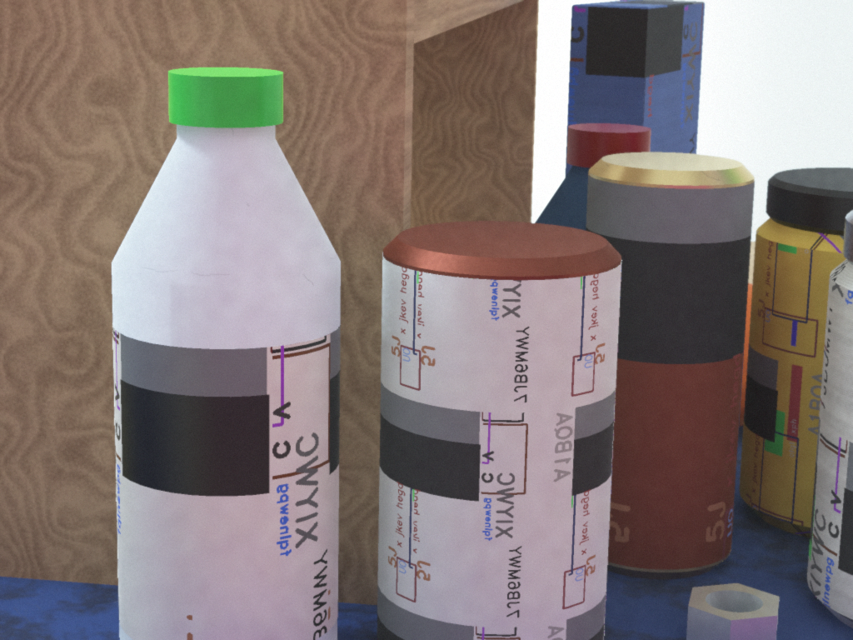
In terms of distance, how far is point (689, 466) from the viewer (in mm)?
538

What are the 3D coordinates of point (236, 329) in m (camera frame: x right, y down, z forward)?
(-0.048, 0.002, 0.428)

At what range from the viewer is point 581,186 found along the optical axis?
60.5 cm

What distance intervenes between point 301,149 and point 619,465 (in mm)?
146

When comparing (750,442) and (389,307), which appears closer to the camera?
(389,307)

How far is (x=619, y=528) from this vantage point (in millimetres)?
546

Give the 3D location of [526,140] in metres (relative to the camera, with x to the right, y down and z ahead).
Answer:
(0.056, -0.101, 0.949)

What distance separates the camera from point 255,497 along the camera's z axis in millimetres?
439

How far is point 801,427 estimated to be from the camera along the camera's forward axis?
57.9 cm

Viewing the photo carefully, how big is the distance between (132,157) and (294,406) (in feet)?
0.36

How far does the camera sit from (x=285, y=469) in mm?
442

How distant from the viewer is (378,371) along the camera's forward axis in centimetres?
50.7

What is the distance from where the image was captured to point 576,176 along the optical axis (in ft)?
2.00

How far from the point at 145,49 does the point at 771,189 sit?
0.737ft

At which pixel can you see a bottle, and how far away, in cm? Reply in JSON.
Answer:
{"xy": [226, 382], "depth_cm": 43.1}

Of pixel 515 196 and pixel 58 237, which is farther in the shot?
pixel 515 196

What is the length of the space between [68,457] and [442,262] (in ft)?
0.51

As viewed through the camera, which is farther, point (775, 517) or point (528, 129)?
point (528, 129)
